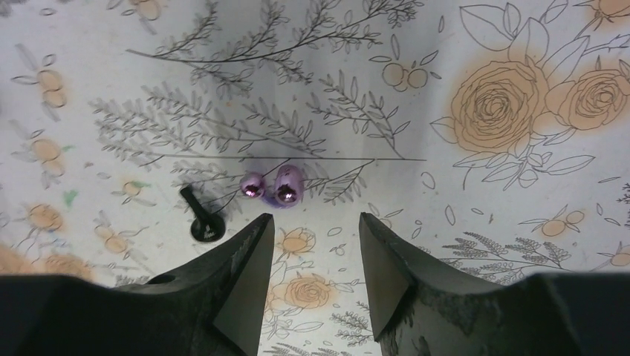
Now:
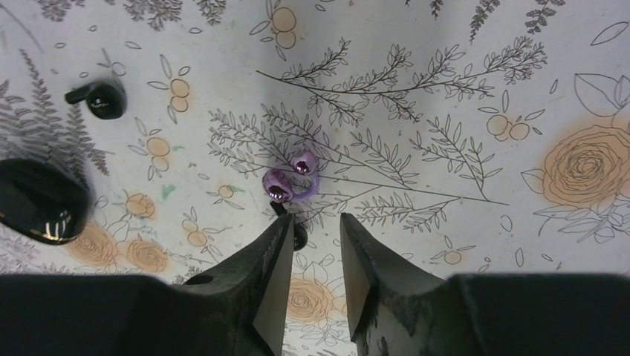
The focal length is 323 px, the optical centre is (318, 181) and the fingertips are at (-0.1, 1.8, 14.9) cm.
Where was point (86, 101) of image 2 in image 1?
out of view
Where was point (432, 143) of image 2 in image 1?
[330, 104]
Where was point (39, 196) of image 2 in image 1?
out of view
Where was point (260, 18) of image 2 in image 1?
out of view
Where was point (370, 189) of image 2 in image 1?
[279, 164]
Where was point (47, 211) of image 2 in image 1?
out of view
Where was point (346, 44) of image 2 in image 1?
[214, 7]
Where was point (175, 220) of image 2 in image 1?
[87, 228]
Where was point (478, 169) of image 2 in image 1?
[385, 126]
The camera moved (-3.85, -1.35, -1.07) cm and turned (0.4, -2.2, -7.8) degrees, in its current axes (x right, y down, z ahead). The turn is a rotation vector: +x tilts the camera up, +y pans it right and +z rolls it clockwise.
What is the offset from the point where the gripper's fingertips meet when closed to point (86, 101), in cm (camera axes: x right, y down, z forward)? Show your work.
Match in image 1: out of view, so can't triangulate
Estimated depth ≈ 15.1 cm
Right of the camera ≈ -11.0 cm
Down from the camera ≈ -3.8 cm
Offset = (right, down, depth) - fingertips = (-11.0, -3.8, 15.1) - (-0.1, 1.8, 14.9) = (-10.9, -5.6, 0.2) cm
Between the fingers? no
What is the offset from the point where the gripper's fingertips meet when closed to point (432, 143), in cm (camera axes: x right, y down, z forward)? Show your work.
Match in image 1: (330, 104)
Lens distortion: small
Corrected for the turn = (330, 104) rotated by (-0.4, 2.2, 7.8) degrees = (353, 109)
Parallax in x = 353 - 432 = -79 px
Pixels from centre = 353 - 318 = 35 px
Depth = (focal length * move right - pixels from centre * move ahead) / parallax = (323 * (-3.85) - 35 * (-1.07)) / (-79) = (-1243.55 - (-37.45)) / (-79) = -1206.1 / (-79) = 15.3 cm
Right of the camera = (x - centre x) * depth / focal length = (432 - 318) * 15.3 / 323 = 5.4 cm
Down from the camera = (y - centre y) * depth / focal length = (143 - 181) * 15.3 / 323 = -1.8 cm
Offset = (right, down, depth) - fingertips = (5.4, -1.8, 15.3) - (-0.1, 1.8, 14.9) = (5.5, -3.6, 0.4) cm
Between the fingers? no
